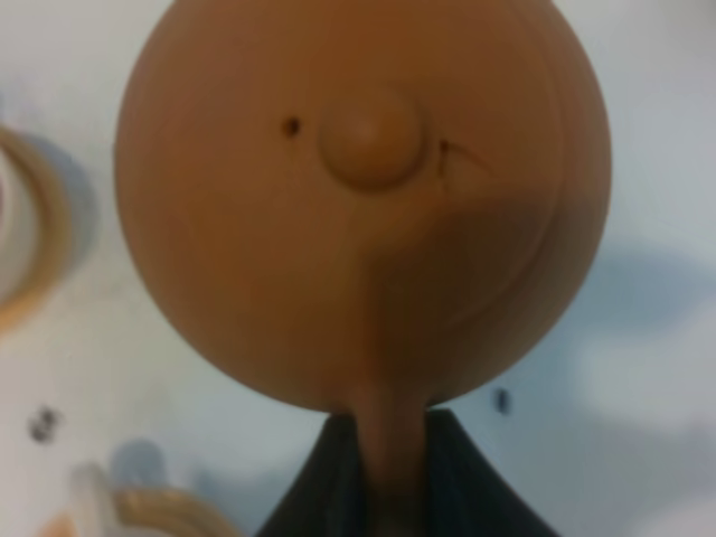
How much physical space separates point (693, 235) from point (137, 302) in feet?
0.73

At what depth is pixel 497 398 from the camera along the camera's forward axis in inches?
9.74

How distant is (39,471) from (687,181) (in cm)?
26.8

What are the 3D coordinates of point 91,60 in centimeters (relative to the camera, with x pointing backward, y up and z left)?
(-23.1, 7.0, 9.1)

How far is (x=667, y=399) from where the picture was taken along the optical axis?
26.6cm

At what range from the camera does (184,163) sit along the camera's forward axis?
12.9 cm

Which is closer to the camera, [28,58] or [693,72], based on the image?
[28,58]

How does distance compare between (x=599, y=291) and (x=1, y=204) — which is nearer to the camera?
(x=1, y=204)

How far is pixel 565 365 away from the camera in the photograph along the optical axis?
10.14 inches

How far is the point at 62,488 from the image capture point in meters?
0.20

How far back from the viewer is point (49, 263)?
21.3 cm

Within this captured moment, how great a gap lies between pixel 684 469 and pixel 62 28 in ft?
0.90

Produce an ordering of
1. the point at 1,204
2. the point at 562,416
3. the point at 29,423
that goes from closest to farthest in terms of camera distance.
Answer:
1. the point at 1,204
2. the point at 29,423
3. the point at 562,416

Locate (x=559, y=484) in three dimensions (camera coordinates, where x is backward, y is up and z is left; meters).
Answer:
(-0.247, -0.077, -0.072)

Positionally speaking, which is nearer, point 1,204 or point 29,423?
point 1,204

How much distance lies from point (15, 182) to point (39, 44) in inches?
2.38

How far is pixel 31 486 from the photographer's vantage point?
0.665 feet

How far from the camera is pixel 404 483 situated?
0.10 meters

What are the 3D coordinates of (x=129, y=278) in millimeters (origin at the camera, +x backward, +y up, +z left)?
(-221, -2, 75)

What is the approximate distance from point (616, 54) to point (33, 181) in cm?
23.7

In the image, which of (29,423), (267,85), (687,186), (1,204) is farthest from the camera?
(687,186)

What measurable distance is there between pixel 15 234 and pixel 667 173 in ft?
0.81

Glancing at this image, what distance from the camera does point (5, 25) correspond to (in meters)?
0.23
